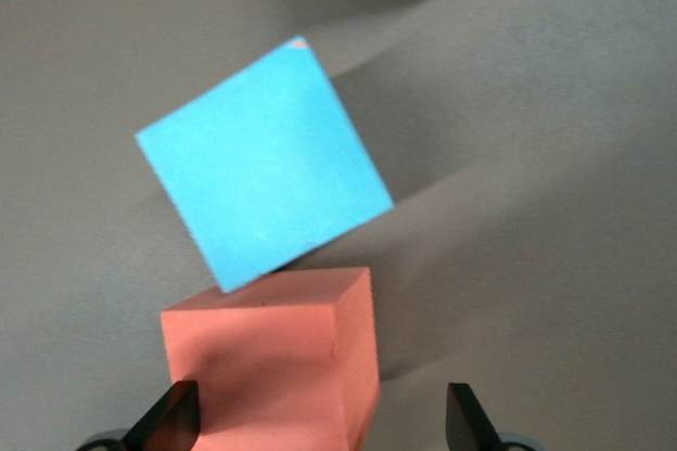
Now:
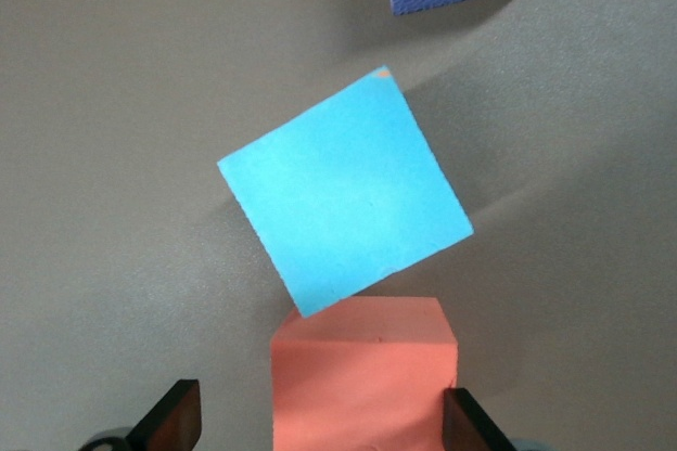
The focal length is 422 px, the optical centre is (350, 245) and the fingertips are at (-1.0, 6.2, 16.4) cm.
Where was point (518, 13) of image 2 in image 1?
out of view
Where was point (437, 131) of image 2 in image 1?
[378, 111]
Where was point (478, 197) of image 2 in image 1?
[420, 178]
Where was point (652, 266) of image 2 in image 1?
[595, 247]
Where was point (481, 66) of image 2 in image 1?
[422, 44]
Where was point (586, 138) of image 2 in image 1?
[527, 117]
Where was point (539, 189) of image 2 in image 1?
[480, 169]
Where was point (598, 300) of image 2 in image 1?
[541, 282]
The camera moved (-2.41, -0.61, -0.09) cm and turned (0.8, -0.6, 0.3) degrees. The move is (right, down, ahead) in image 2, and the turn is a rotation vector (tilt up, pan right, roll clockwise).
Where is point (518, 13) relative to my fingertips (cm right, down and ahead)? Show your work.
Same point in image 1: out of view, so can't triangulate
Depth by eye ≈ 17.4 cm
Right of the camera ≈ 7.0 cm
Down from the camera ≈ -9.7 cm
From the fingertips = (right, down, depth) - fingertips = (7.0, -9.7, 17.4) - (-1.0, 6.2, 16.4) = (8.0, -15.9, 1.0) cm
If I closed now, would that point be between the fingertips? no
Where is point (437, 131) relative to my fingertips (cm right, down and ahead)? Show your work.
Same point in image 1: (378, 111)
Lens distortion: small
With the camera's turn undone = (378, 111) rotated by (-0.8, 0.6, -0.3) degrees = (382, 117)
Disparity in x = 382 - 437 = -55 px
Pixels from centre = 382 - 350 = 32 px
Depth = (focal length · move right - pixels from centre · move ahead) / disparity = (422 · (-2.41) - 32 · (-0.09)) / (-55) = (-1017.02 - (-2.88)) / (-55) = -1014.14 / (-55) = 18.4 cm
Right of the camera = (x - centre x) · depth / focal length = (437 - 350) · 18.4 / 422 = 3.8 cm
Down from the camera = (y - centre y) · depth / focal length = (131 - 245) · 18.4 / 422 = -5.0 cm
From the fingertips = (right, down, depth) - fingertips = (3.8, -5.0, 18.4) - (-1.0, 6.2, 16.4) = (4.8, -11.2, 2.0) cm
If I closed now, would that point be between the fingertips? no
